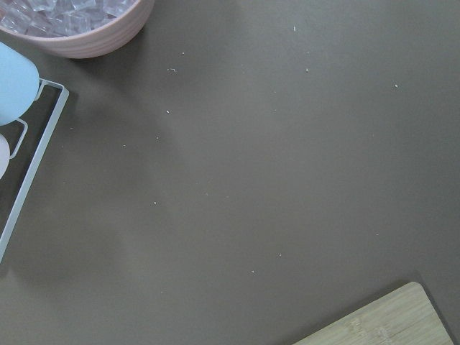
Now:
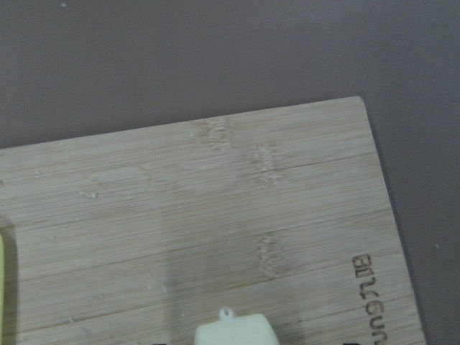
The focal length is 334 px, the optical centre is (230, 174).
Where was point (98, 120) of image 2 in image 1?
[292, 331]
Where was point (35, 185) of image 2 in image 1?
out of view
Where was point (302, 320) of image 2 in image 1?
out of view
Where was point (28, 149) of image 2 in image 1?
out of view
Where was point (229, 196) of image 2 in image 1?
out of view
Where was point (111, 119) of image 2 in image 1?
[298, 328]
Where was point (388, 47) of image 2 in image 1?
[421, 239]
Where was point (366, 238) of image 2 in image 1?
out of view
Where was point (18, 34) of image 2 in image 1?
[237, 295]
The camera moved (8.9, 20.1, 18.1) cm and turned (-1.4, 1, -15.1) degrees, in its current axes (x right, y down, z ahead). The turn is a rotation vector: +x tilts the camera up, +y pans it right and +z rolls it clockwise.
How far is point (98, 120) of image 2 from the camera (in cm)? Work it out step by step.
Same point in image 1: (292, 331)
Lens distortion: small
With the camera's turn undone = (292, 331) rotated by (1.4, -1, 15.1) degrees = (244, 331)
Disparity in y = 331 - 120 = 211 px
Pixels from centre = 331 - 174 = 157 px
Depth = (focal length · move down - pixels from centre · move ahead) / disparity = (334 · 20.1 - 157 · 18.1) / 211 = (6713.4 - 2841.7) / 211 = 3871.7 / 211 = 18.3 cm
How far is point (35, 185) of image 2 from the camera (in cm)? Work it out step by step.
Same point in image 1: out of view, so can't triangulate
Estimated depth ≈ 16.1 cm
